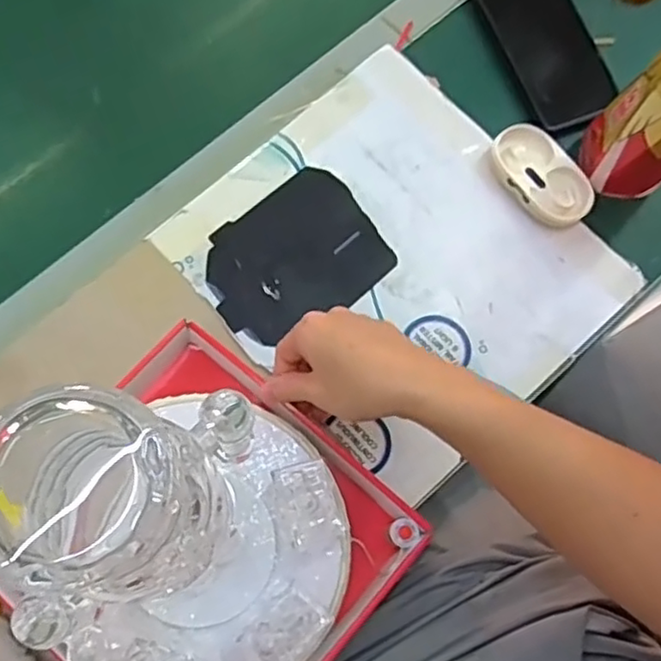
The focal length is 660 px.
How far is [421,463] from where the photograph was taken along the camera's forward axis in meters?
0.514

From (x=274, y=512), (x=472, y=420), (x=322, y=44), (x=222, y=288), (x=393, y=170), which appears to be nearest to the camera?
(x=472, y=420)

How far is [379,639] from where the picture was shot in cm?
45.7

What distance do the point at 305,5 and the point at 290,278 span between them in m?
0.283

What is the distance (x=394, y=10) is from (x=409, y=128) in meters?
0.125

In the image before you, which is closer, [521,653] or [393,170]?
[521,653]

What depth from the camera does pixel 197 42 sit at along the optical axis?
0.641m

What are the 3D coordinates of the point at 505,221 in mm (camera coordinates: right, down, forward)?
(143, -88, 596)

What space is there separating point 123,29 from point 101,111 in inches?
3.12

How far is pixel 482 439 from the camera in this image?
0.388 meters

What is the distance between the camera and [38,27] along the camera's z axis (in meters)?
0.595

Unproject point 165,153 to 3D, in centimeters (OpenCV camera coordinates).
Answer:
(-15.7, -16.3, 62.9)

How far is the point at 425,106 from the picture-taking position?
0.621m

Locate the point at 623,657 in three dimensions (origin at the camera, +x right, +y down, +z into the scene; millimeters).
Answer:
(186, 210, 424)

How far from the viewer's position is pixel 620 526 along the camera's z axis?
0.362 metres

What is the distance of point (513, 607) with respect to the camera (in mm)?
433

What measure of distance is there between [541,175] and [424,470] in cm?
26.8

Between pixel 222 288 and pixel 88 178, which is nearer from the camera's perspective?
pixel 222 288

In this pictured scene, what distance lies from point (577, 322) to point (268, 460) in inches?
11.25

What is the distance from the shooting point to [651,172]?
582 millimetres

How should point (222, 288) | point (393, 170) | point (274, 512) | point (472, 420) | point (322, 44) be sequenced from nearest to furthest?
1. point (472, 420)
2. point (274, 512)
3. point (222, 288)
4. point (393, 170)
5. point (322, 44)

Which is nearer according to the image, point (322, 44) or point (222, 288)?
point (222, 288)

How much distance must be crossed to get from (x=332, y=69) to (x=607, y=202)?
263mm
